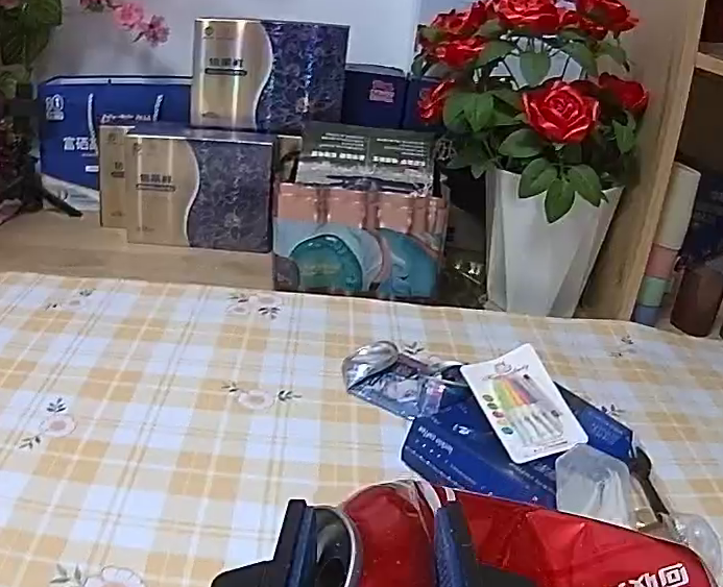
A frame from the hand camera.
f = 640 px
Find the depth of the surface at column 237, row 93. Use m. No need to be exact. 0.85 metres
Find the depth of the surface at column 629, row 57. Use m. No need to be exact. 0.78 metres
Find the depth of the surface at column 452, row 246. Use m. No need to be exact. 1.00 metres
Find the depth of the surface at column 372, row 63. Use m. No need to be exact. 0.99 metres
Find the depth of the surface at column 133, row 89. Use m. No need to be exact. 0.93 metres
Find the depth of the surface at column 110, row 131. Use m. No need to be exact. 0.88 metres
